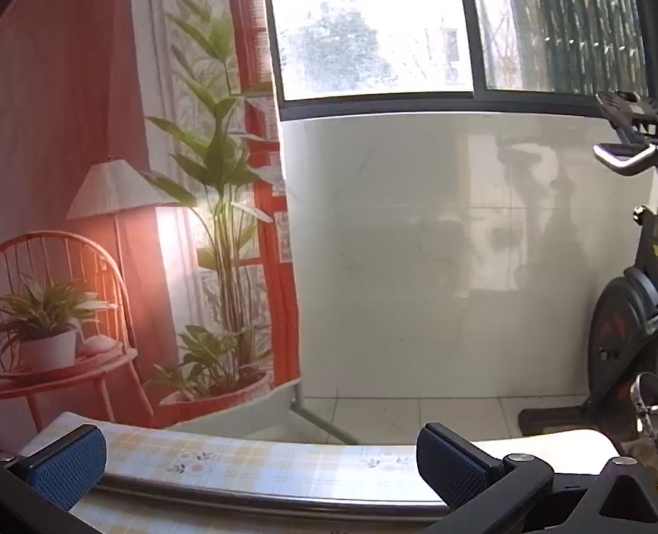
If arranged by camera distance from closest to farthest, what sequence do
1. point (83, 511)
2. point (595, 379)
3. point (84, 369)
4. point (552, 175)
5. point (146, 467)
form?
point (83, 511)
point (146, 467)
point (84, 369)
point (595, 379)
point (552, 175)

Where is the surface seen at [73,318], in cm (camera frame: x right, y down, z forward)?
(-59.8, 11.1, 100.6)

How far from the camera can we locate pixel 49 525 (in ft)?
0.187

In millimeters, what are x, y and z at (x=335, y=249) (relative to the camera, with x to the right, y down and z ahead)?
(20, -56, 1547)

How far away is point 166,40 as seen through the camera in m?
1.050

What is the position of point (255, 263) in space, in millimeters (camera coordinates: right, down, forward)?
(-201, -9, 1300)

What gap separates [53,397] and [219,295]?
0.510m

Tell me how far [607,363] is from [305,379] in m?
1.022

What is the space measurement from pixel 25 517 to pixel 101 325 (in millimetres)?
1119

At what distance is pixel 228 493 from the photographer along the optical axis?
519 millimetres

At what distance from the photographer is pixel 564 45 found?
4.754 feet

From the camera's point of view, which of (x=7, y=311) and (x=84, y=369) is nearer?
(x=7, y=311)

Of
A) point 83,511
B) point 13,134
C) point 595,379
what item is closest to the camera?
point 83,511

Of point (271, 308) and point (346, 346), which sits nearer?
point (271, 308)

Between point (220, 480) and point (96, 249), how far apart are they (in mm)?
680

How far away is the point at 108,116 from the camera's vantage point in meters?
0.989

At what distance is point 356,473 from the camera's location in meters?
0.598

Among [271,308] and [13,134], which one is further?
[271,308]

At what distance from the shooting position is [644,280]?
1.046m

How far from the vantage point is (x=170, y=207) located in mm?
1129

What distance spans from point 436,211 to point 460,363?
1.734 feet

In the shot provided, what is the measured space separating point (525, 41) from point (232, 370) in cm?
148.5

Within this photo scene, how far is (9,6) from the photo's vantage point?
78.2cm
